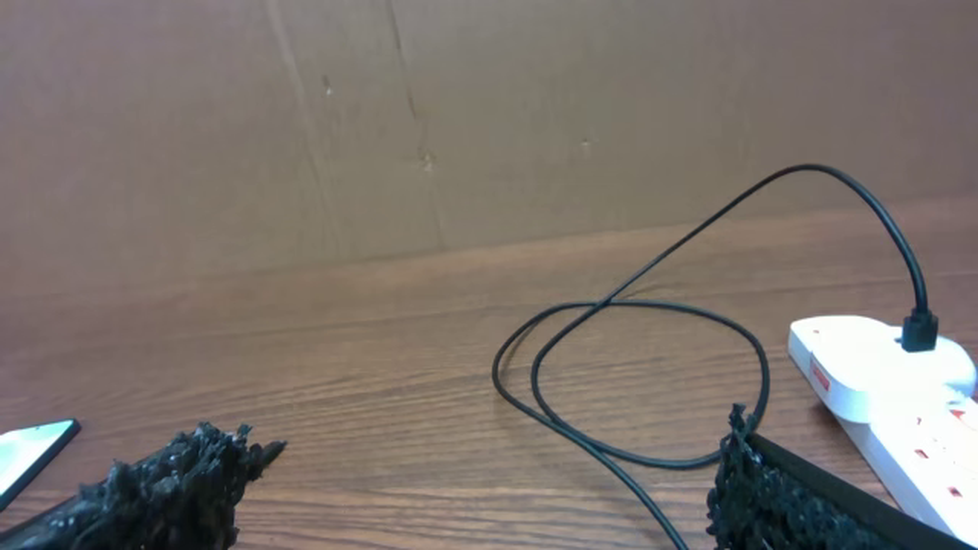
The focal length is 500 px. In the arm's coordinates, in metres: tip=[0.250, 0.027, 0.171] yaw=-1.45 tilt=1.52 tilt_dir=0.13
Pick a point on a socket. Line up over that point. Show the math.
Socket: at (902, 388)
Going straight down, the gripper lands: below the picture
Gap right in the picture ≈ 0.196 m
Gap up in the picture ≈ 0.133 m
Picture right, in the arm's axes = (cos(yaw), sin(yaw)) = (cos(-1.45), sin(-1.45)) = (0.121, -0.993)
Picture up, in the arm's axes = (-sin(yaw), cos(yaw)) = (0.993, 0.121)
Move = gap right * picture right + gap up * picture up = 0.196 * (0.121, -0.993) + 0.133 * (0.993, 0.121) = (0.156, -0.179) m
Target = tip + move = (0.250, 0.027) + (0.156, -0.179) = (0.406, -0.152) m
Distance to move = sqrt(0.156^2 + (-0.179)^2) = 0.237 m
Lined up before the move (within 0.02 m)? 0.237 >= 0.02, so no
